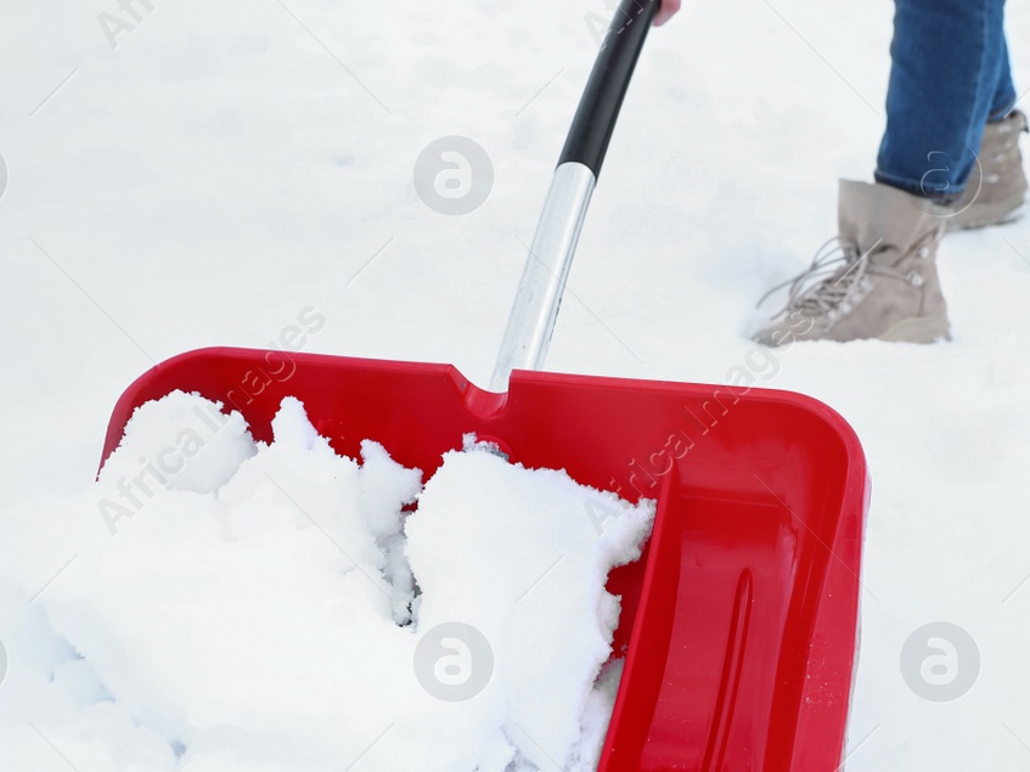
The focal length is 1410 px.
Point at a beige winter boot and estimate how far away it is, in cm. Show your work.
Location: (868, 276)
Endpoints: (775, 345), (938, 218)
Size in the image = sqrt((938 - 775)^2 + (345 - 218)^2) = 207 px
Physical size: about 21.0 cm
Depth = focal length * physical size / size in the image = 1410 * 21.0 / 207 = 143.0 cm
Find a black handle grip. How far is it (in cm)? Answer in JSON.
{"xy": [613, 72], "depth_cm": 113.3}
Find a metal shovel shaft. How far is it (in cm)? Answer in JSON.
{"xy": [574, 184], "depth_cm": 110.6}
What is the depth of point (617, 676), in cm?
102.8
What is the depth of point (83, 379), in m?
1.366
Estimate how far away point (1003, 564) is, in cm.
120.0
